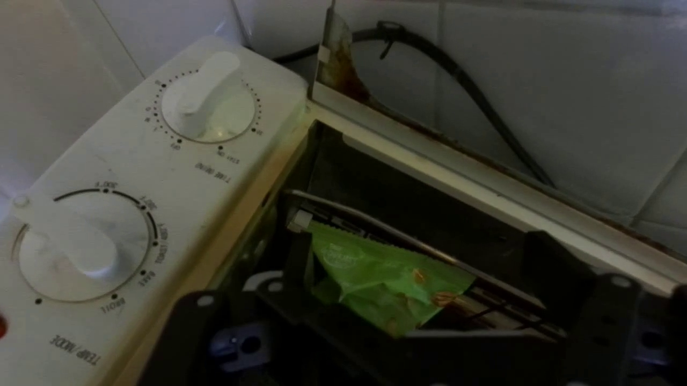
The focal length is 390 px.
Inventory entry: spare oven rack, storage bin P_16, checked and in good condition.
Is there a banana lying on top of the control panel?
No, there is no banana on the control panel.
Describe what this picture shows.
A robot gripper reaches into an open toaster oven with white dials, where a green packet rests on the rack, next to a tiled wall.
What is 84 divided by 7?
12
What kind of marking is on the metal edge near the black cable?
Brown rust stains
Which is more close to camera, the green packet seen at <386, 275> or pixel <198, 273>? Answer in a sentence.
In the comparison between the green packet seen at <386, 275> and pixel <198, 273>, the closer to the camera is pixel <198, 273>.
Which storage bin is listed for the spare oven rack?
P_16
